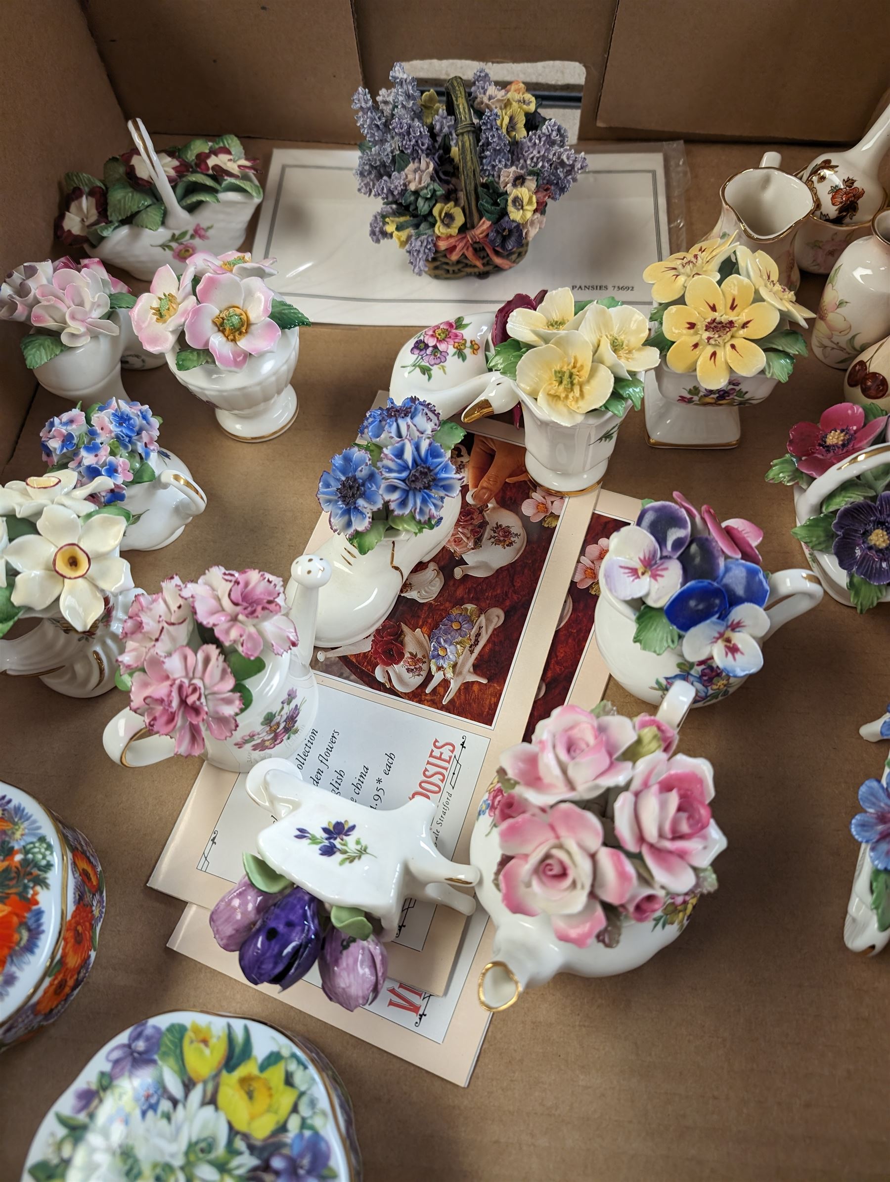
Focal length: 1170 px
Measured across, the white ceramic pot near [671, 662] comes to 6 centimeters.
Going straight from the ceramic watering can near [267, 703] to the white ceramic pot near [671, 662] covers 11 centimeters.
